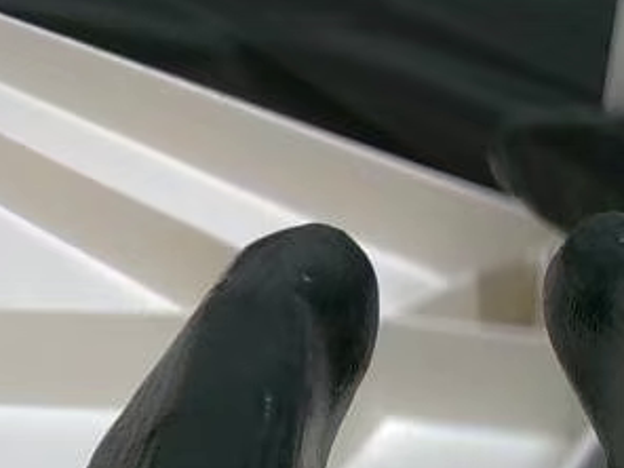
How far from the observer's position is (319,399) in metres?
0.07

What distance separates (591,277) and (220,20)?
0.27 metres

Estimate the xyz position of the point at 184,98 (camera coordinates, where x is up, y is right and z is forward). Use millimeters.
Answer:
(40, -37, 253)

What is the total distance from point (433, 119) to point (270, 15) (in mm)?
96

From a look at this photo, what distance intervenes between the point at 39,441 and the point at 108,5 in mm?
219

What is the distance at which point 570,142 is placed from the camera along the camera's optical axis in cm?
15.2

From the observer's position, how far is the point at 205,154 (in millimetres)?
258

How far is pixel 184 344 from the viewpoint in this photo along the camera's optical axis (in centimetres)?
7.2

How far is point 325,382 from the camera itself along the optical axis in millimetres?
81

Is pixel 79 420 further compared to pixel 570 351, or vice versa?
pixel 79 420

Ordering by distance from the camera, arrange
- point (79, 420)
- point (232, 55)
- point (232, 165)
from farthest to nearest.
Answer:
point (232, 55) → point (232, 165) → point (79, 420)

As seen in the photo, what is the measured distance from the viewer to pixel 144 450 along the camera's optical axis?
0.208 ft

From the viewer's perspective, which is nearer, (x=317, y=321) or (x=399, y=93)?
(x=317, y=321)

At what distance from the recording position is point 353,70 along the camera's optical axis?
301mm

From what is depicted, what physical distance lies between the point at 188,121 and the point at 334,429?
180mm

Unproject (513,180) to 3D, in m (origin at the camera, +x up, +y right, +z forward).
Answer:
(0.011, 0.039, 0.163)

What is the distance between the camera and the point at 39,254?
0.780 feet

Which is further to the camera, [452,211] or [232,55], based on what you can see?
[232,55]

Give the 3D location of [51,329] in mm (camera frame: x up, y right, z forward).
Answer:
(-20, -54, 184)

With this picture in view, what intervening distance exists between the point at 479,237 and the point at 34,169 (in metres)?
0.13

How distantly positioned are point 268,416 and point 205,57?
0.868 feet

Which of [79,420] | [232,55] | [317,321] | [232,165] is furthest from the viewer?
[232,55]

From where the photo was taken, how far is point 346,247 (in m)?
0.09
